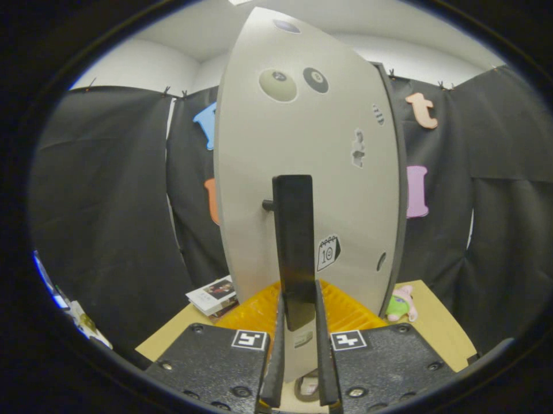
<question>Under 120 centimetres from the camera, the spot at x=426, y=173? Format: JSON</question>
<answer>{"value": true}</answer>
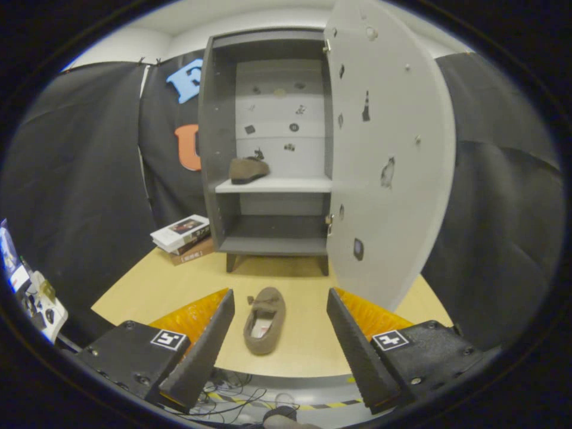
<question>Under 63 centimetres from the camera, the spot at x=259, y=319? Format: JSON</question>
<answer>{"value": true}</answer>
